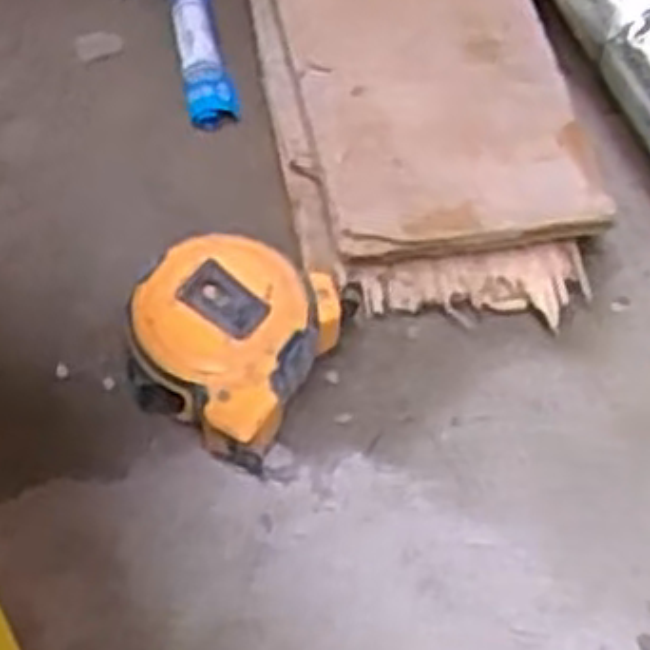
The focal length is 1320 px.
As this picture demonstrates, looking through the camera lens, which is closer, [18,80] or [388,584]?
[388,584]

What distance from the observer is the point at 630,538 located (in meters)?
0.535

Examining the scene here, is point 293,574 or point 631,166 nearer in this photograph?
point 293,574

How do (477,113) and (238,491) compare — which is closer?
(238,491)

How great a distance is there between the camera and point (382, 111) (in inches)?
23.02

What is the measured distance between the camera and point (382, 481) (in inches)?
20.87

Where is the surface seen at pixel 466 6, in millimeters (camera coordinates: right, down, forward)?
(64, -146, 617)

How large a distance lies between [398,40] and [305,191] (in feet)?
0.277

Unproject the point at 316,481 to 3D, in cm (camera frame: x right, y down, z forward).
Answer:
(-0.4, 6.2, 52.4)

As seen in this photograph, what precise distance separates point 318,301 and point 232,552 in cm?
10.5

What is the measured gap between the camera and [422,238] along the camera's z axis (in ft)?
1.819

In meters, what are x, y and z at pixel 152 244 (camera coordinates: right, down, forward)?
(-0.075, -0.035, 0.573)

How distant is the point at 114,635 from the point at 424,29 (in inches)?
12.01

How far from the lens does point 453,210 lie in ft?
1.842

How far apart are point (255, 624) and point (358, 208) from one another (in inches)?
7.05

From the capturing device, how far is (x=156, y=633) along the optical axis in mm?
487

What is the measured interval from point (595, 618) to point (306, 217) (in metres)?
0.204

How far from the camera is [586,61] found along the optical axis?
0.641 meters

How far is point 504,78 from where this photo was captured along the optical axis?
0.605m

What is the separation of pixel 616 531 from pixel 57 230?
0.265 m

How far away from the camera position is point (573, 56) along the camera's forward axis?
2.126 feet
